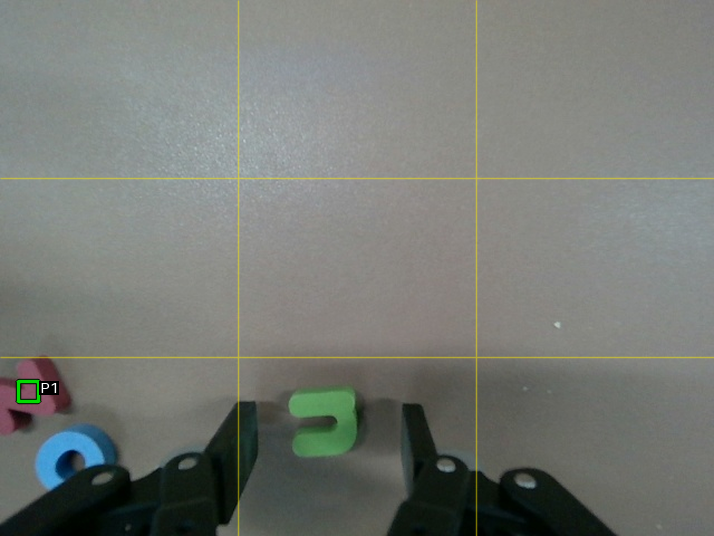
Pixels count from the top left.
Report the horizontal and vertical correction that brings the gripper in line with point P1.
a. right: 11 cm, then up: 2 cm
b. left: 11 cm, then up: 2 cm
b. left: 11 cm, then up: 2 cm
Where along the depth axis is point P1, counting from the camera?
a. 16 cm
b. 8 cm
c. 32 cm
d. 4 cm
a. 16 cm
